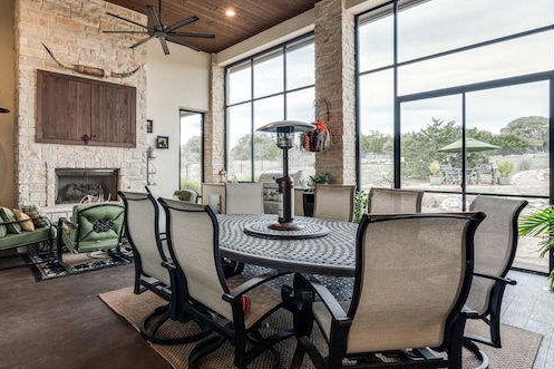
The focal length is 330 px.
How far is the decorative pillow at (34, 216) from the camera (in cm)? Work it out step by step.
Edges: (28, 205), (45, 227)
Real size: about 35.4 cm
Size in the image = sqrt((45 - 28)^2 + (227 - 205)^2) = 28 px
Distance from the camera = focal length * real size / size in the image = 330 * 35.4 / 28 = 417.2 cm
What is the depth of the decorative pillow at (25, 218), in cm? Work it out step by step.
Edges: (18, 209), (30, 231)
Real size: about 31.8 cm
Size in the image = sqrt((30 - 18)^2 + (231 - 209)^2) = 25 px
Distance from the camera = focal length * real size / size in the image = 330 * 31.8 / 25 = 419.8 cm
